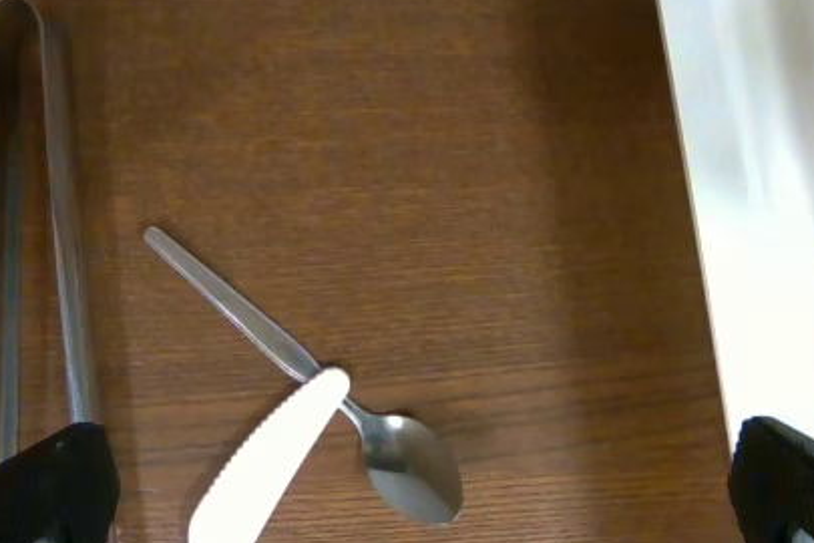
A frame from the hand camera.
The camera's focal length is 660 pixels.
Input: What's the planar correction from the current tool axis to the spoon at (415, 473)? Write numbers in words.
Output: Left by four millimetres; down by ninety-two millimetres.
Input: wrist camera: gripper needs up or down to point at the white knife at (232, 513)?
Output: Down.
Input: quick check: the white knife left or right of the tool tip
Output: Left.
